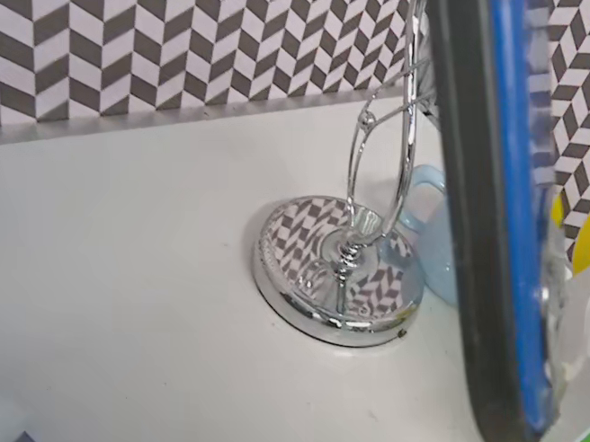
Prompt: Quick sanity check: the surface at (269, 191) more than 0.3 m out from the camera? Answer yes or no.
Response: yes

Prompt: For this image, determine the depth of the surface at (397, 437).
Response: 0.436 m

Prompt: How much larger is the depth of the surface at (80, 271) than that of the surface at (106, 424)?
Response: 0.079 m

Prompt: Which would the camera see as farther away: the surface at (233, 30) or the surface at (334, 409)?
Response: the surface at (233, 30)

